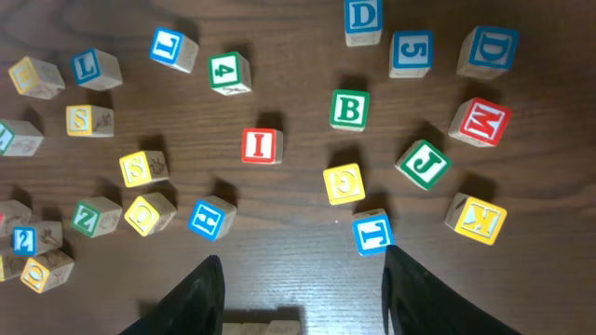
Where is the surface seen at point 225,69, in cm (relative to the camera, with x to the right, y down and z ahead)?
(-6.3, -8.7, 27.3)

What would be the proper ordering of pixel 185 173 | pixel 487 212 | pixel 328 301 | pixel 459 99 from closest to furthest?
pixel 487 212 < pixel 459 99 < pixel 328 301 < pixel 185 173

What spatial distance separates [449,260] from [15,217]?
0.459 metres

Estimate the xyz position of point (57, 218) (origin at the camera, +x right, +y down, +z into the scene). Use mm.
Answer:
(-278, 61, 349)

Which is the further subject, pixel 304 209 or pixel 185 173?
pixel 185 173

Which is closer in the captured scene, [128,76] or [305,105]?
[305,105]

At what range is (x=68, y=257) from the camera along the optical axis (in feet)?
1.134

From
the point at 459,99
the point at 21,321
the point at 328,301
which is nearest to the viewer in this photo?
the point at 459,99

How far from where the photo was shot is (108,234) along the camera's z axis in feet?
1.103

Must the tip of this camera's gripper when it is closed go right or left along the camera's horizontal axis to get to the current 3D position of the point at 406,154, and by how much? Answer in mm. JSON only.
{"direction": "right", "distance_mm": 94}

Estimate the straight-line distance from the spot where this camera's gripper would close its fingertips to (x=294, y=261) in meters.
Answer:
0.209

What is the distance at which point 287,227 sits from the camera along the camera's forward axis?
0.296 metres

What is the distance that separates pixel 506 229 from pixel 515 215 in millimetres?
14

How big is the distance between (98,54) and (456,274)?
1.322 ft

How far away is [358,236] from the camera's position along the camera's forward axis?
0.831 feet

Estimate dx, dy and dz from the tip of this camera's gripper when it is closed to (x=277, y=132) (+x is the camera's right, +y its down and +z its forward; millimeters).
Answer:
(-16, -65, 176)

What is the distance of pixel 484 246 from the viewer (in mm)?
262

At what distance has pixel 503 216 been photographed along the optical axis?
9.10 inches

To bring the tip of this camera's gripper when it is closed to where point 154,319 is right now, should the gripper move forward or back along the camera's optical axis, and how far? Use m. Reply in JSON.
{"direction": "back", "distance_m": 0.034}

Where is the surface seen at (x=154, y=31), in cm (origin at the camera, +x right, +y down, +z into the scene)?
(-15.0, -14.3, 31.9)

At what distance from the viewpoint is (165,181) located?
0.321 meters

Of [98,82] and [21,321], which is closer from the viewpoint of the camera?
[98,82]

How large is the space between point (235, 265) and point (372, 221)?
149 millimetres

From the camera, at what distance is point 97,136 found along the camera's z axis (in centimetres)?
31.9

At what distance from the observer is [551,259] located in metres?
0.252

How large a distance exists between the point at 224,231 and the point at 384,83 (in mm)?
207

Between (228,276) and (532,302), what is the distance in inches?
10.88
